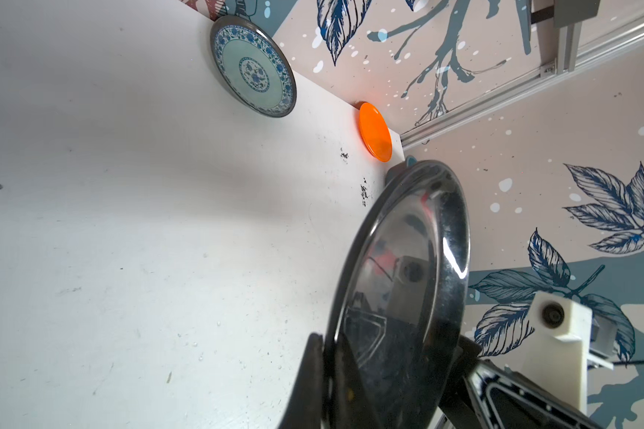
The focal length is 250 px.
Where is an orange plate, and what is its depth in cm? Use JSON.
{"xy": [373, 126], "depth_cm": 66.5}
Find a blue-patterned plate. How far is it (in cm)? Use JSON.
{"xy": [250, 60], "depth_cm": 39.4}
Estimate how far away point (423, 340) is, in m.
0.166
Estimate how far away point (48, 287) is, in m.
0.186
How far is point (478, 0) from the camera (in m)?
0.436
